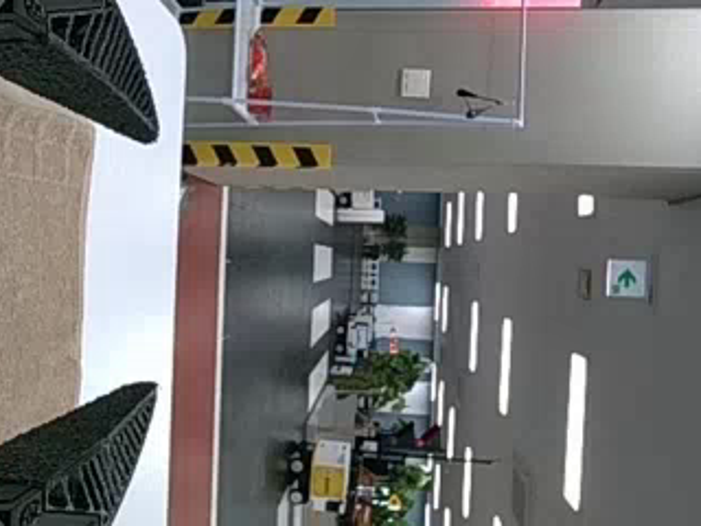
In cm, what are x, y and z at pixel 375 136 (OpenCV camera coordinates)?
(11.1, -55.7, 209.8)

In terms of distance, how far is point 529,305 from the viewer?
556.2cm

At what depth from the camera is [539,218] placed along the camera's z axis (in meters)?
5.25

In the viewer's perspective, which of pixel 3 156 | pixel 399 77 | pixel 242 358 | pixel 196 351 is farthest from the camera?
pixel 242 358

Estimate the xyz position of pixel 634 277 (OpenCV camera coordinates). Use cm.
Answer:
(172.9, 8.7, 289.1)

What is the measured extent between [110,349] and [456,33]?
205.6 centimetres

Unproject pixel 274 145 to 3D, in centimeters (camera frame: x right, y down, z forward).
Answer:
(-34.2, -53.0, 214.0)

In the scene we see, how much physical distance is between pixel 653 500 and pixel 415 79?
2.80m

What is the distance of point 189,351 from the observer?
2.71 m

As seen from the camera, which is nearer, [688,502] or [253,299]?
[688,502]

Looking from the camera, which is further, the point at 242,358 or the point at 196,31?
the point at 242,358

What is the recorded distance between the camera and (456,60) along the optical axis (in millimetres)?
2070

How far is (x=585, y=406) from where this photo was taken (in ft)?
12.61

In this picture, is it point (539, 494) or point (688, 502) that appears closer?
point (688, 502)

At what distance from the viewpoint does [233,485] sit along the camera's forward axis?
3672 millimetres

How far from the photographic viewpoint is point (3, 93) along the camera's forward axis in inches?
12.87

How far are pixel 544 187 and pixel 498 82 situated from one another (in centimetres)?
72.6

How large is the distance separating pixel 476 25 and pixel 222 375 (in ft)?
8.70

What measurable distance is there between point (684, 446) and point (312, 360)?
16.757 ft

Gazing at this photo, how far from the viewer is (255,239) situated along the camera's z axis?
12.991ft

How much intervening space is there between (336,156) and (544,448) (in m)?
4.09

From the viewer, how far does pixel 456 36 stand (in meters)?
2.07

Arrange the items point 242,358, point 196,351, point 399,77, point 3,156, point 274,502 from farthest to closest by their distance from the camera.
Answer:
point 274,502, point 242,358, point 196,351, point 399,77, point 3,156
